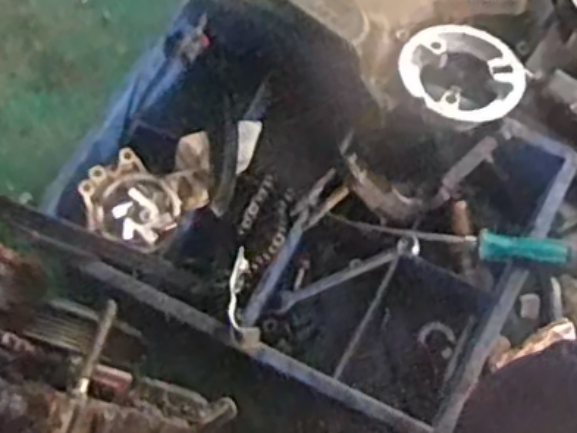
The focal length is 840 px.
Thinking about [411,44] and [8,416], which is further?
[411,44]

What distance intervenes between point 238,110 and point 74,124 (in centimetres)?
20.1

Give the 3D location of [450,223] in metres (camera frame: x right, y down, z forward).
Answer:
(0.160, 0.007, 0.823)

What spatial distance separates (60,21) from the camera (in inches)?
38.44

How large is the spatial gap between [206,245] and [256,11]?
0.243 metres

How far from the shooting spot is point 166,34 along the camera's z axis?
0.859 meters

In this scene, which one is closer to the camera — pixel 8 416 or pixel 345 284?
pixel 8 416

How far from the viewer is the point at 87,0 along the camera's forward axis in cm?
98.6

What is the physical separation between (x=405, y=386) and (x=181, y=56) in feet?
1.294

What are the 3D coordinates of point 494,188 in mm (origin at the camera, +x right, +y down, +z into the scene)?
(209, -29, 841)

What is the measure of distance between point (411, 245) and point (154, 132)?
272mm

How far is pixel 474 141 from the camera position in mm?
791

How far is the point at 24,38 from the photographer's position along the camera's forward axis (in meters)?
0.972

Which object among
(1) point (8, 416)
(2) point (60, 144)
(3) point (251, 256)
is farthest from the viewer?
(2) point (60, 144)

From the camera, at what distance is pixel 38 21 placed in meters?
0.979

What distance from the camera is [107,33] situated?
0.972 metres

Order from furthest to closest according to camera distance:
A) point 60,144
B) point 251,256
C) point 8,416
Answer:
point 60,144 → point 251,256 → point 8,416

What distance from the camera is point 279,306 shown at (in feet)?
2.714

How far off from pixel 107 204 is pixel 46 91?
218 millimetres

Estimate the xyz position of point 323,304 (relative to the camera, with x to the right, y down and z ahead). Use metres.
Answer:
(0.035, 0.087, 0.827)

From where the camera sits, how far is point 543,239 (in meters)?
0.730

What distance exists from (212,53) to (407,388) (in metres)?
0.385

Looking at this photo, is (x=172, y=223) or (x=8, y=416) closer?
(x=8, y=416)
